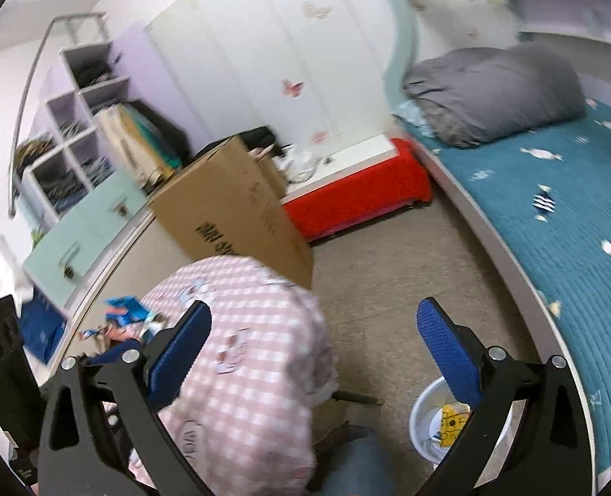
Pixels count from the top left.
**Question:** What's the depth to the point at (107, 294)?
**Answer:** Close to 30 inches.

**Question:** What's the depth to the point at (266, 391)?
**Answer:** Close to 9 inches.

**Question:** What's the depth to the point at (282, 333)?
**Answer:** Close to 11 inches.

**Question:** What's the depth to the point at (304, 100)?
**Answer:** Close to 53 inches.

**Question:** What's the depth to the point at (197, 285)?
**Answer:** Close to 18 inches.

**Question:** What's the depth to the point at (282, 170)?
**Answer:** Close to 55 inches.

